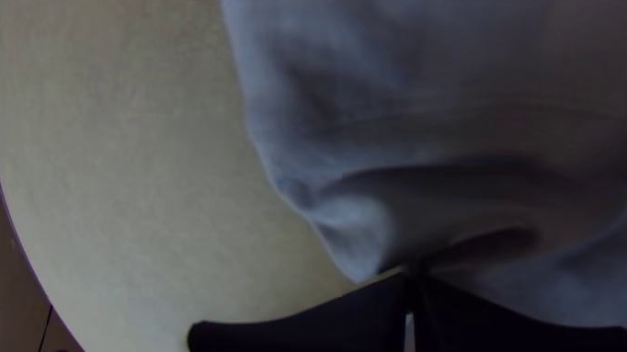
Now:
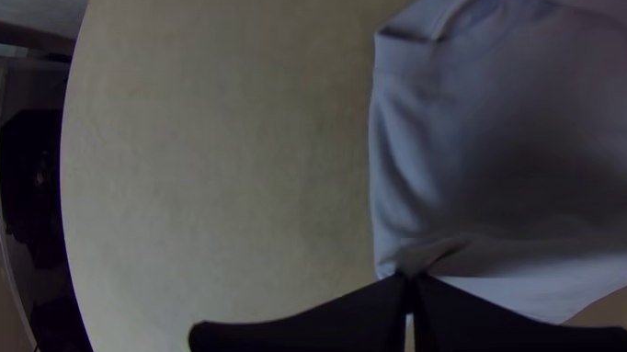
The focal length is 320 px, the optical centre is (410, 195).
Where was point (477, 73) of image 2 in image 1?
out of view
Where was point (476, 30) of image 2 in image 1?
out of view
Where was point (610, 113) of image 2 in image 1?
out of view
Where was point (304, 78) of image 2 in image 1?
out of view
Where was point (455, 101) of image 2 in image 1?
out of view
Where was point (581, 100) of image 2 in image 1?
out of view
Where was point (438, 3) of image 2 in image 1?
out of view
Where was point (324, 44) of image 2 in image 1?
out of view
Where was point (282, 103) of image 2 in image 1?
out of view
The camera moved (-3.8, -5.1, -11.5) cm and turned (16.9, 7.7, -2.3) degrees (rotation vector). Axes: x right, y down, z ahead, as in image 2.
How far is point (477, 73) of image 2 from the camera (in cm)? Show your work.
Match in image 1: out of view, so can't triangulate
Depth by eye ≈ 18.0 cm
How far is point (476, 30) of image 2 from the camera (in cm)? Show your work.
Match in image 1: out of view, so can't triangulate
Depth by eye ≈ 17.2 cm
